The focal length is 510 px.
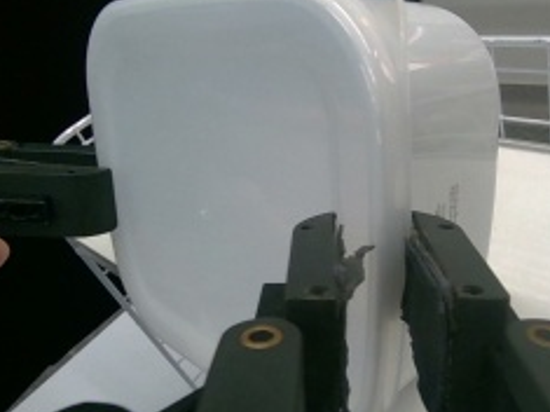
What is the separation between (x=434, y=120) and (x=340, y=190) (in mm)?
34

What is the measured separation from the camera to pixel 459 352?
0.232ft

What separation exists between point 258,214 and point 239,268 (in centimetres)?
2.4

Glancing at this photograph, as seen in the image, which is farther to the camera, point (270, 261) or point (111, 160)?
point (111, 160)

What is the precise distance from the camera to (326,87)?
10.8 centimetres

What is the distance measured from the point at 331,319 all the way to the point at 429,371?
0.067 feet

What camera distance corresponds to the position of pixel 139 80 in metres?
0.17

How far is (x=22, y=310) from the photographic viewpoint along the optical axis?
1125 mm

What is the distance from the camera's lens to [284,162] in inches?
5.20

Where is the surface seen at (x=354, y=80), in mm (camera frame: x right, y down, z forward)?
(16, -24, 99)

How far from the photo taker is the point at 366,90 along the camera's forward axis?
0.321ft

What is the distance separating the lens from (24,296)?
3.676ft

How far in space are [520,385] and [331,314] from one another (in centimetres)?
2.7

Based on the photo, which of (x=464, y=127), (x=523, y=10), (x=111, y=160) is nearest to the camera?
(x=464, y=127)

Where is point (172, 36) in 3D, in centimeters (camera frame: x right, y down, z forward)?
(-2.9, -4.9, 15.2)

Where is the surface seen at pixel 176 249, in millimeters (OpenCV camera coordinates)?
(-34, 15, 182)

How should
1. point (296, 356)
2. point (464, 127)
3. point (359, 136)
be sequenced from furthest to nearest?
point (464, 127), point (359, 136), point (296, 356)

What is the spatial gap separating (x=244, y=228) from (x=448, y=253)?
8.3 centimetres

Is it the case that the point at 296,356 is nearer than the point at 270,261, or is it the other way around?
the point at 296,356

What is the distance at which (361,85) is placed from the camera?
9.8cm

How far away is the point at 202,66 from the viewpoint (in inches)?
5.79

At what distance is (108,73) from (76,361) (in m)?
0.44

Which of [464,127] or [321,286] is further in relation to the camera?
[464,127]
